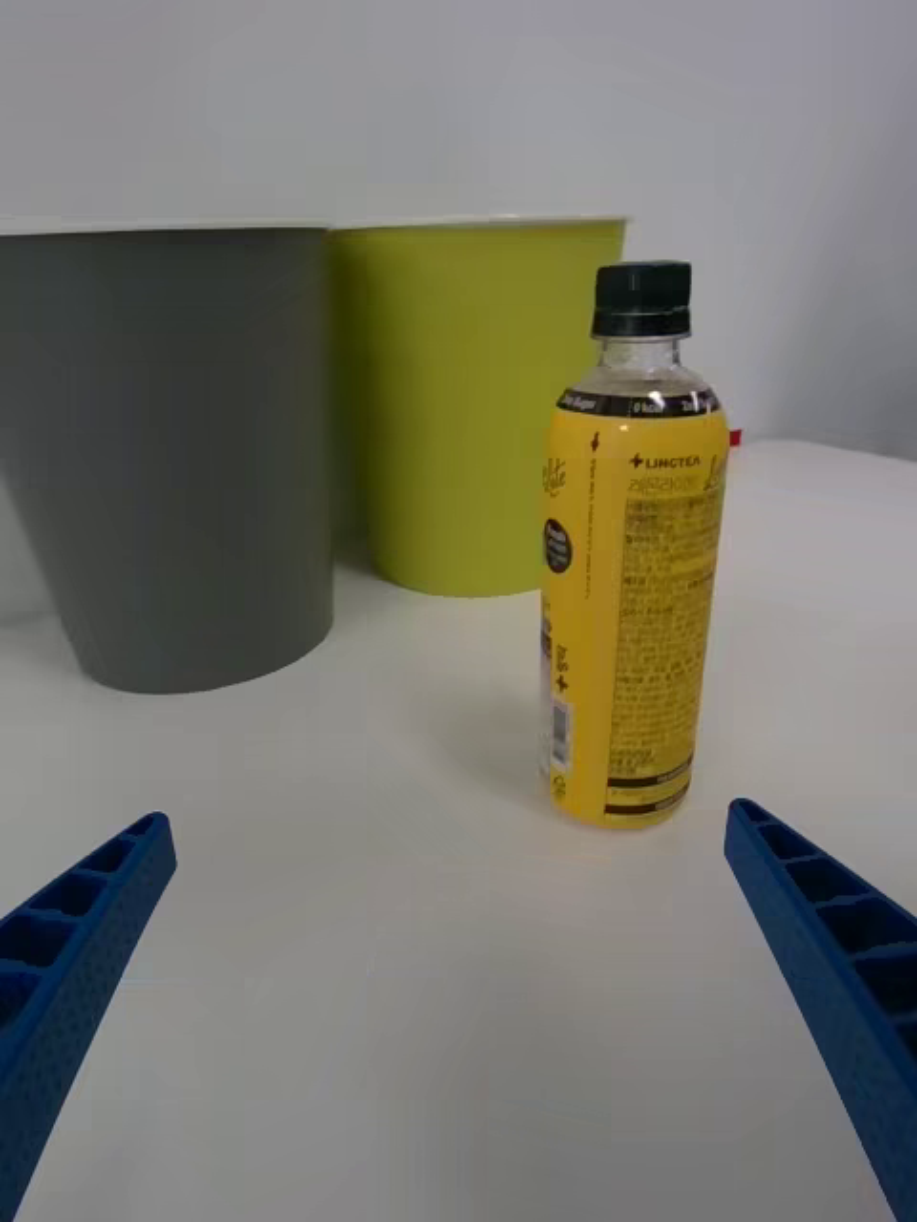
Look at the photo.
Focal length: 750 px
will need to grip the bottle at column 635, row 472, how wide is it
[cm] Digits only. 5.8
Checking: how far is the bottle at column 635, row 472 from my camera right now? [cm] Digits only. 23.5
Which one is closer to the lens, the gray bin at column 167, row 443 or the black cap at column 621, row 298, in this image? black cap
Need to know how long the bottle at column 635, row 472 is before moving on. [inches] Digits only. 7.9
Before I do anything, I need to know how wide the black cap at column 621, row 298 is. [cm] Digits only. 2.9
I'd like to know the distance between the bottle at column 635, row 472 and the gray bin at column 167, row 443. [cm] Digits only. 22.1
